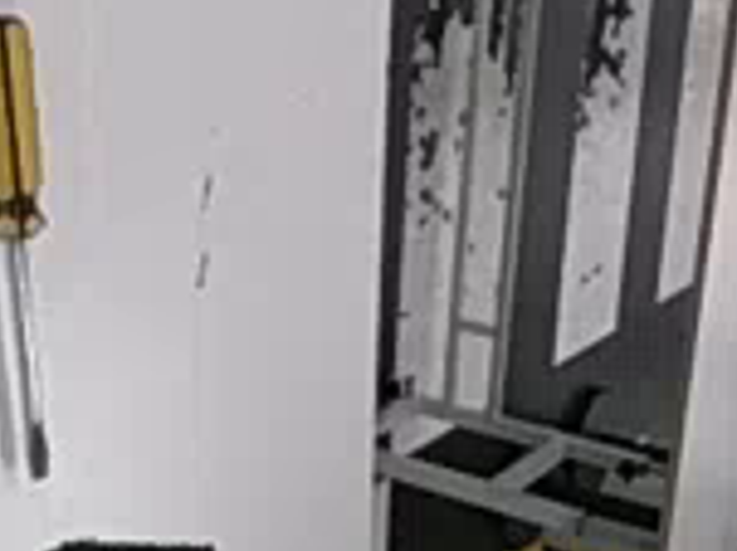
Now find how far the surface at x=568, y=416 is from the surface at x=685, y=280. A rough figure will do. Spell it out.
three feet
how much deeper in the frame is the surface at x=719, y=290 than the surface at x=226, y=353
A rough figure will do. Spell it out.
two feet
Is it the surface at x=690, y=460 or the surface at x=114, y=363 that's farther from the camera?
the surface at x=690, y=460
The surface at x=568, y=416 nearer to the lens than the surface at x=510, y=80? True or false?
false
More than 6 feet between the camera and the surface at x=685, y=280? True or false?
true
